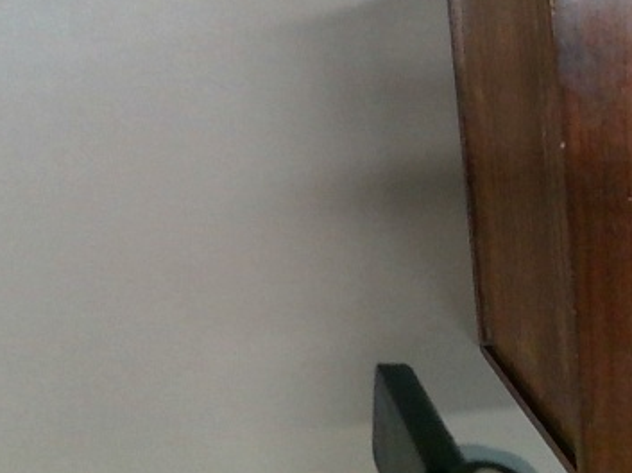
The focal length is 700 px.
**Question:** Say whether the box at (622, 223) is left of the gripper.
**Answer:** No.

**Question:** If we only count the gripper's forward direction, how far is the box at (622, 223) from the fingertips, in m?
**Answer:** 0.249

